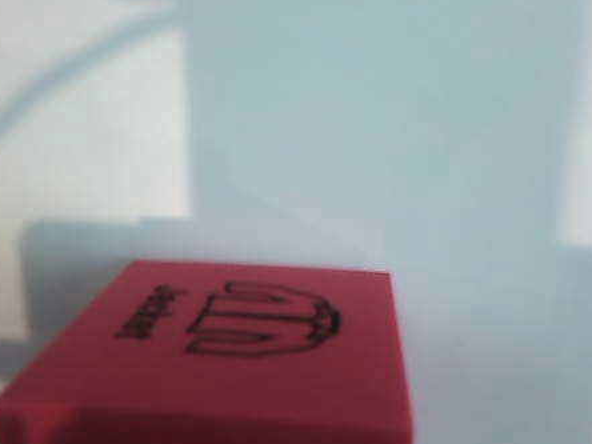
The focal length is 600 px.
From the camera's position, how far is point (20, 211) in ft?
0.404

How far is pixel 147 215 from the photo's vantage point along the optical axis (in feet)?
0.395

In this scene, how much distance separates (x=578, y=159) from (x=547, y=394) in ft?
0.153

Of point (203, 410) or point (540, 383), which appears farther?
point (540, 383)

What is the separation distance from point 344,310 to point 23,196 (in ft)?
0.230

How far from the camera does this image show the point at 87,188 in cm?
12.0

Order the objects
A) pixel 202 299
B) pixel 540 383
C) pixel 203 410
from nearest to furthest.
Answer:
pixel 203 410
pixel 202 299
pixel 540 383

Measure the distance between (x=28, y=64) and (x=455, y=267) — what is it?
90mm

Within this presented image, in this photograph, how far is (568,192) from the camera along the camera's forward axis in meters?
0.111

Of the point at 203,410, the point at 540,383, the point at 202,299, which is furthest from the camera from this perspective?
the point at 540,383

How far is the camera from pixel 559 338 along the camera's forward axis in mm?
117

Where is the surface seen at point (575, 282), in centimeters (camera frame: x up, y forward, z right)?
(-1.1, 11.5, 5.2)

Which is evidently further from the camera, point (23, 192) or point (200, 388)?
point (23, 192)

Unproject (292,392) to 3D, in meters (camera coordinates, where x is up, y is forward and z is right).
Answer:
(-0.020, 0.072, 0.000)

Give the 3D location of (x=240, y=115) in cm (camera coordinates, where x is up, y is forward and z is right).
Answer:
(2.0, 11.4, -1.0)

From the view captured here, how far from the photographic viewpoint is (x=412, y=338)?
12.1cm

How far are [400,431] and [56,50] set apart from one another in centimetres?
9.2

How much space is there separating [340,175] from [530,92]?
3.6 centimetres

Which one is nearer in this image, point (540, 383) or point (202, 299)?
point (202, 299)

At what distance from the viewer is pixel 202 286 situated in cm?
10.5

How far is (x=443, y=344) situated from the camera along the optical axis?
12.0 cm

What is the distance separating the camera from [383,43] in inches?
4.26

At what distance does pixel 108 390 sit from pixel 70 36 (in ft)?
0.237
